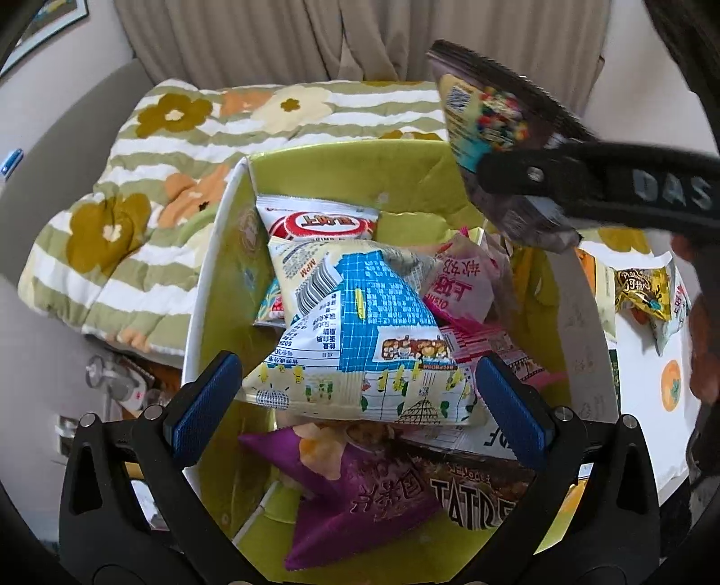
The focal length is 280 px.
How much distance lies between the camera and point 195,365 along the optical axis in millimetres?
121

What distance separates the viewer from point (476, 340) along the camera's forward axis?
0.181m

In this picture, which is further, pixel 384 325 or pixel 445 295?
pixel 445 295

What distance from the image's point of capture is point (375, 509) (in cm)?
10.7

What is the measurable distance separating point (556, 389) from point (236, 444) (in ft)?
0.751

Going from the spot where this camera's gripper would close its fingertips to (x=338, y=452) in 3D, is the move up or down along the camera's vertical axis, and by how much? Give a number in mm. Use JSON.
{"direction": "down", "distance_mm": 61}

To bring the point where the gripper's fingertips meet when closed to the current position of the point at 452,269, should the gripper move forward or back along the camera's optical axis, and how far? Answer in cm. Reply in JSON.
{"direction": "forward", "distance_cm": 9.6}

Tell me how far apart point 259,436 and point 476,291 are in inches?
7.67

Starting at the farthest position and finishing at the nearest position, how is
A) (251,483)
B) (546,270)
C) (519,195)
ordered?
1. (546,270)
2. (251,483)
3. (519,195)

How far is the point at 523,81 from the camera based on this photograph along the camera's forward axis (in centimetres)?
6.9

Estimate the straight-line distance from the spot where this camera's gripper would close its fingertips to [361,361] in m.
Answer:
0.010

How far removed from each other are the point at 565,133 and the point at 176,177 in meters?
0.829

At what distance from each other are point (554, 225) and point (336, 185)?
0.176m

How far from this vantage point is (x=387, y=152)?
0.211 m

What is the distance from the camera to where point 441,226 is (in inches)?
10.88

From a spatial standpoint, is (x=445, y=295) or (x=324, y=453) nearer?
(x=324, y=453)

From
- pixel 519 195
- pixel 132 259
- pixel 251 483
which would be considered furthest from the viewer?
pixel 132 259

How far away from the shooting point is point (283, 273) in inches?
7.56

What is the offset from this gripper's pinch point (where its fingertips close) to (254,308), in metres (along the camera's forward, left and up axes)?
(0.071, 0.082, 0.012)

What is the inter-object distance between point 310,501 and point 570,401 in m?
0.190

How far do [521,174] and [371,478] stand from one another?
0.154m

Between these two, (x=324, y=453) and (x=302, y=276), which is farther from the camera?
(x=302, y=276)

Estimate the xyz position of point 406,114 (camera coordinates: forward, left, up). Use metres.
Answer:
(0.778, -0.147, 0.530)

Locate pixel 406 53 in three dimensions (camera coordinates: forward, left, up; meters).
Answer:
(0.813, -0.179, 0.881)

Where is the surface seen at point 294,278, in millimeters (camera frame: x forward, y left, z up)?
(183, 45, 0)

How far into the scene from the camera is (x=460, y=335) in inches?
7.45

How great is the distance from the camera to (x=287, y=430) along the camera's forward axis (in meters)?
0.148
